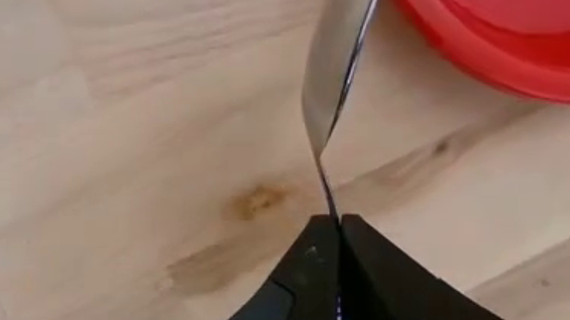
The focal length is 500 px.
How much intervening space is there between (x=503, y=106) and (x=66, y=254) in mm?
138

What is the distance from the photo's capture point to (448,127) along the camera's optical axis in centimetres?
15.3

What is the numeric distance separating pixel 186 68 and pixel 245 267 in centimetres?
6.0

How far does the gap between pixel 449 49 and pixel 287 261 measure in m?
0.081

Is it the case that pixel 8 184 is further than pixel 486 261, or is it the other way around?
pixel 486 261

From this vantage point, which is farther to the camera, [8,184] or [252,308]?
[8,184]

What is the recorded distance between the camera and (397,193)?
0.500ft

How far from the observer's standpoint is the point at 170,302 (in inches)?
5.71

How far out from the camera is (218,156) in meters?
0.143

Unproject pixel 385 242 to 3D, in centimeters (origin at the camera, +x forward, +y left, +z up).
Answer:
(9.1, -1.8, -1.5)

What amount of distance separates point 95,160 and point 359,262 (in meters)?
0.088

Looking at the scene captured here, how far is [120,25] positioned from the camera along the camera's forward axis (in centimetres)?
13.5

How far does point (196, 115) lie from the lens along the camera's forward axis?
0.141 m

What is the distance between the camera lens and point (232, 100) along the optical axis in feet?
0.465

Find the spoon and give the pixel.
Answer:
[345,23]

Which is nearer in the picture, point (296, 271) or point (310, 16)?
point (296, 271)

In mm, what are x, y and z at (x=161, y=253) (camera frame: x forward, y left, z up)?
(143, 36, -27)

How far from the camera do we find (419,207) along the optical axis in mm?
154
